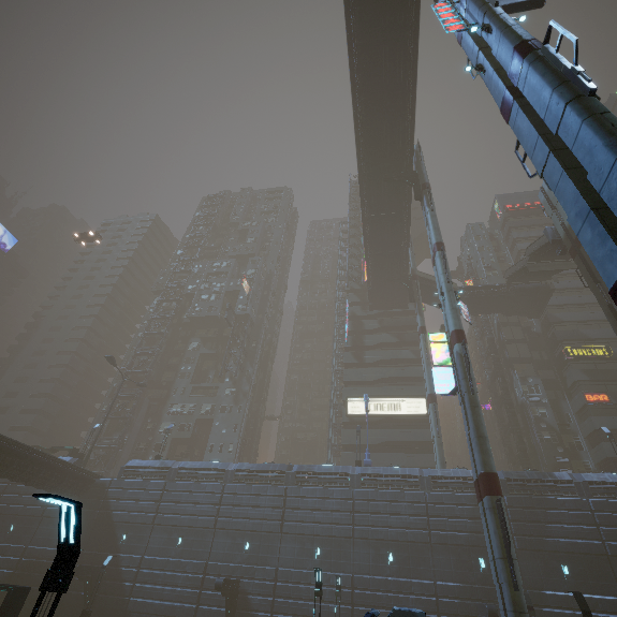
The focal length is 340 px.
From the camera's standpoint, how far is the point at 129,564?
2866cm

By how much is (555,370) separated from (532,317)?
7.92 meters

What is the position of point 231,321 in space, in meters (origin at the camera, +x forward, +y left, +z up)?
(59.00, 13.16, -2.33)

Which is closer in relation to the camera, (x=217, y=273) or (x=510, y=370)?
(x=510, y=370)

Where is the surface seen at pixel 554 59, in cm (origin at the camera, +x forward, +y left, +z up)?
(951, -671, 677)

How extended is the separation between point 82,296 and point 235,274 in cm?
3694

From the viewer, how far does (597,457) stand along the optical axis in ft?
120

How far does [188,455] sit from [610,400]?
55207 millimetres

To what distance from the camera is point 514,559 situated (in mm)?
14559

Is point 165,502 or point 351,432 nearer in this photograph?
point 165,502

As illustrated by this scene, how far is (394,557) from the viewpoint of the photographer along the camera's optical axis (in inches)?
1008

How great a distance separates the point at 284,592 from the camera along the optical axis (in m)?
25.3

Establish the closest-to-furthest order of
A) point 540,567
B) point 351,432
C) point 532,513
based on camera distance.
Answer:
point 540,567 → point 532,513 → point 351,432

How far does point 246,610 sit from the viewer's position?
25.2 metres

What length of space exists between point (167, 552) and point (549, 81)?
38173 mm

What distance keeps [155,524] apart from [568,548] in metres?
33.3

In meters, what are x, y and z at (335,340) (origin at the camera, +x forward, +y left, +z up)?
(58.70, -4.66, -5.65)

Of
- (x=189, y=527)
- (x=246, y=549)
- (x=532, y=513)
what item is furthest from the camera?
(x=189, y=527)

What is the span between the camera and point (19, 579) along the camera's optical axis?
97.0 feet

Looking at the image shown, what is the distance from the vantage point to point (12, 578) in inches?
1172

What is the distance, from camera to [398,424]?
44720mm

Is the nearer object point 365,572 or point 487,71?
point 487,71

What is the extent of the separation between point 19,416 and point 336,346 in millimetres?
55864
